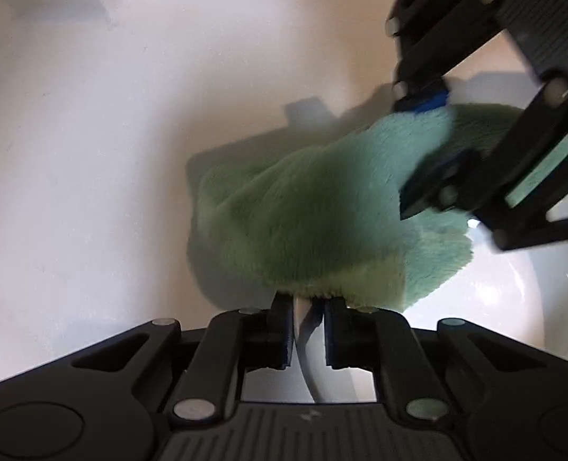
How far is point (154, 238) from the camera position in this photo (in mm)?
235

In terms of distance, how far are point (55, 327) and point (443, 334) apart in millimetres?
237

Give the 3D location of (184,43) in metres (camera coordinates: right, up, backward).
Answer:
(-0.078, 0.141, -0.274)

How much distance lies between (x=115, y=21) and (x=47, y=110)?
0.097 meters

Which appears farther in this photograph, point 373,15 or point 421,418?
point 373,15

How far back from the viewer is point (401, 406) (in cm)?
6.2

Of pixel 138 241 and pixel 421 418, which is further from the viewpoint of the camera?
pixel 138 241

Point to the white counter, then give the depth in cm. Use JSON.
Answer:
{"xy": [74, 152], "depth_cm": 26.0}

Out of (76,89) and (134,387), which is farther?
(76,89)

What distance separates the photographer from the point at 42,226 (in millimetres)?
248

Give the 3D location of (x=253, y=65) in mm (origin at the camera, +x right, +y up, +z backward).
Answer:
(-23, 115, -261)

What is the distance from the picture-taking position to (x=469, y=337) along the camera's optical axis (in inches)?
3.38

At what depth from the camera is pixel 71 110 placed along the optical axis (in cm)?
27.1

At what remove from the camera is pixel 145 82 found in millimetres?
268

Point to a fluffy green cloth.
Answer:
(324,205)

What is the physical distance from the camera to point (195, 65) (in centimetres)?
26.7

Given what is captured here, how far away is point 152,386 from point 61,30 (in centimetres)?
36.3

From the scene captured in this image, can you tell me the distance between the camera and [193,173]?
9.63 inches

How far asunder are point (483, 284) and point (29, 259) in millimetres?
298
